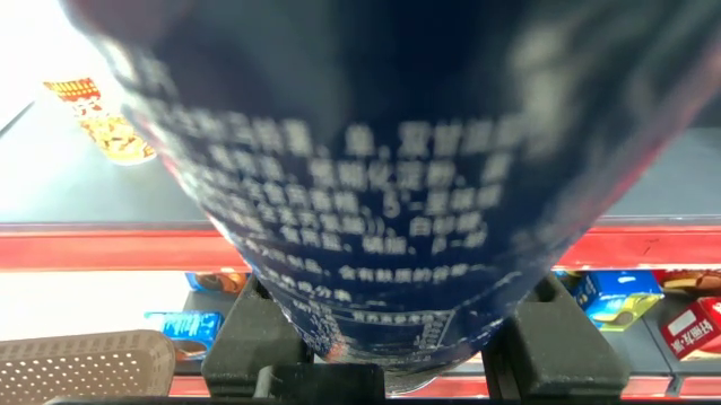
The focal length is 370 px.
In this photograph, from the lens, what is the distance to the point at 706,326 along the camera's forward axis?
57.7 centimetres

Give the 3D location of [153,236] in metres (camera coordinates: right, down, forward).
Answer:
(-0.180, 0.029, 0.317)

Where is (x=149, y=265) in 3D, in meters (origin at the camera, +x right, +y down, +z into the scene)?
(-0.189, 0.057, 0.327)

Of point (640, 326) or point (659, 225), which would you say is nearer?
point (659, 225)

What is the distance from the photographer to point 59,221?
32.3cm

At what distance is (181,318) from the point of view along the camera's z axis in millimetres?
594

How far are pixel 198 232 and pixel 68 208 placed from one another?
0.131 metres

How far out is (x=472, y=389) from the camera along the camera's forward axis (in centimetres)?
60.0

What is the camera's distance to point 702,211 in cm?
29.9

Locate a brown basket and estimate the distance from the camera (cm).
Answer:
(78, 367), 30.9 cm

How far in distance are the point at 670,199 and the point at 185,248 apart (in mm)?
413

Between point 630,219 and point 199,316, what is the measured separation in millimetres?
594

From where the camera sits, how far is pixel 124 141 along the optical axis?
1.168 ft

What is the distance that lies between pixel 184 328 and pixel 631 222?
23.94 inches

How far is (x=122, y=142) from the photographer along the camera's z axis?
356mm

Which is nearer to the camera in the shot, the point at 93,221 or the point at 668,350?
the point at 93,221

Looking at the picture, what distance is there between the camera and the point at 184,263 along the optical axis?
0.323 meters

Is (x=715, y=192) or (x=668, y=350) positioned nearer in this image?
(x=715, y=192)
